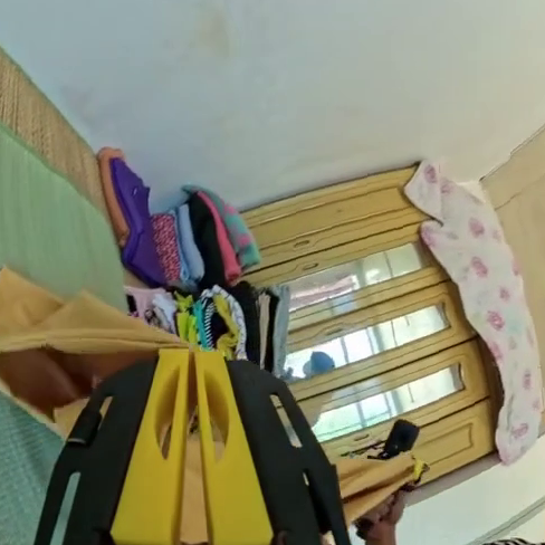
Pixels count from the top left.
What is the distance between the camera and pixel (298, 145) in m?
1.8 m
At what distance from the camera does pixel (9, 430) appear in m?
0.3 m
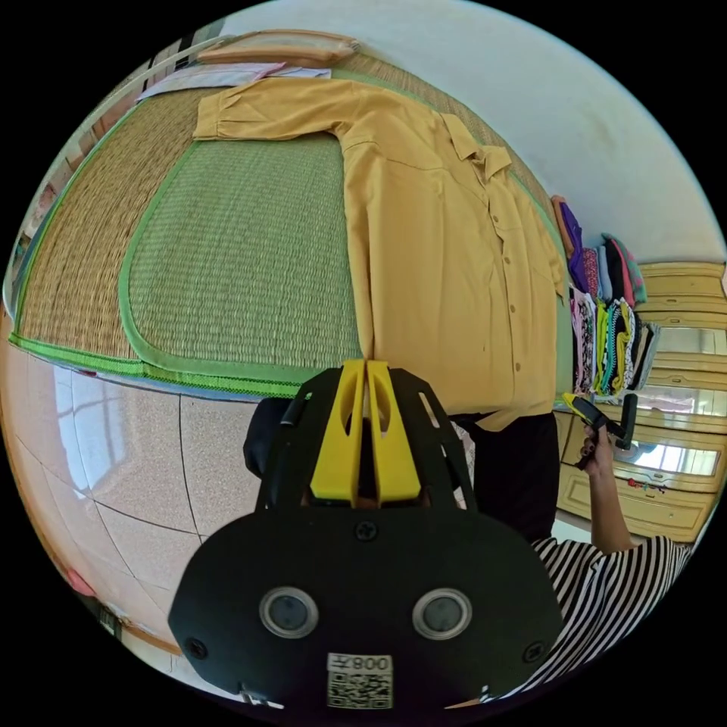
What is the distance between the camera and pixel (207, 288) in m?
0.2 m
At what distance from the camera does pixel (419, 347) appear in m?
0.3 m
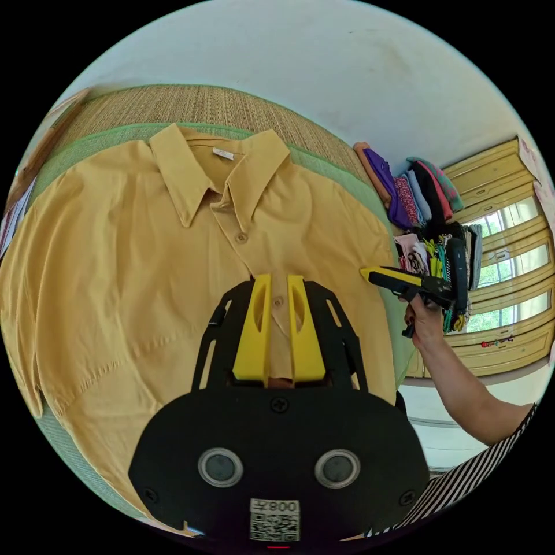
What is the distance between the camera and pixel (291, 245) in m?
0.3 m
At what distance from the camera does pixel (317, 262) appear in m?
0.3 m
